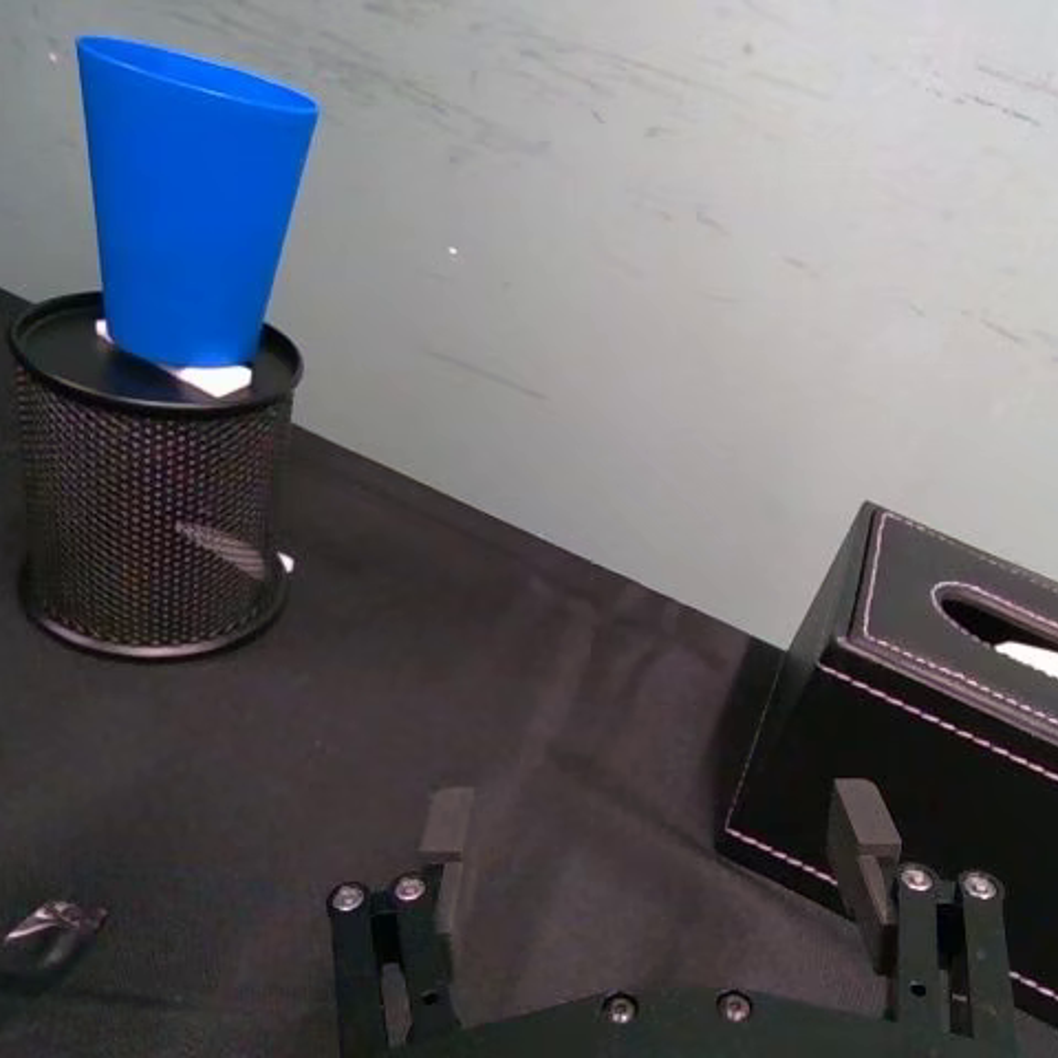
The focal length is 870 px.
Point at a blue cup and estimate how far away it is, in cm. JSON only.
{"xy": [195, 201], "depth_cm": 23.4}
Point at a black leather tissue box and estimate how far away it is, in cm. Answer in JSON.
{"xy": [1034, 748], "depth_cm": 24.4}
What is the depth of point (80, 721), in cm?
26.1
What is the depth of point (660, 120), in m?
0.629
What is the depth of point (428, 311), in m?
0.745
